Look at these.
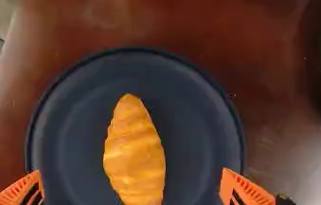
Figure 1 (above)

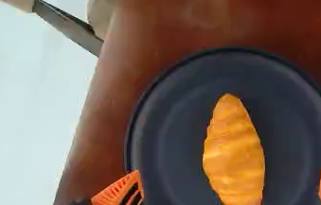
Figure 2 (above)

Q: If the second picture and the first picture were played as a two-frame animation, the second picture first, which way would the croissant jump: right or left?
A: left
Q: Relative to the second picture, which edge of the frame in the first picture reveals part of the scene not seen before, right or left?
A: right
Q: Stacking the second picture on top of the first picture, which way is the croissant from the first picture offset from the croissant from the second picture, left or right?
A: left
